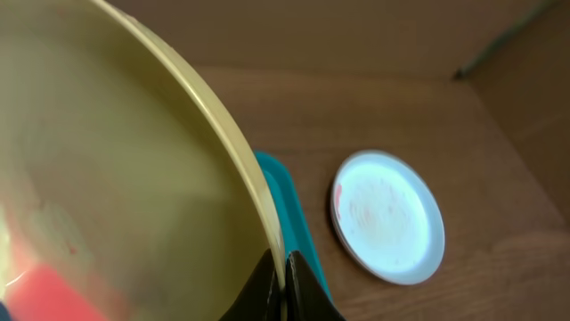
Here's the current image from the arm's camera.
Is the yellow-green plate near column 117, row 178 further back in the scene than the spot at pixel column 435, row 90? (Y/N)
N.

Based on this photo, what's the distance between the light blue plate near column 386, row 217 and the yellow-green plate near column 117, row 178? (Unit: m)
~0.379 m.

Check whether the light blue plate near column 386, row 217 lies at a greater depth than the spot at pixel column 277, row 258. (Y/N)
Y.

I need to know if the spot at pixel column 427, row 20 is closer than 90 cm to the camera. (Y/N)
Y.

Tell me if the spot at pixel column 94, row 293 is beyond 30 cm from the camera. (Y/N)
N.

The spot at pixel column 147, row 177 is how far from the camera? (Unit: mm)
~103 mm.

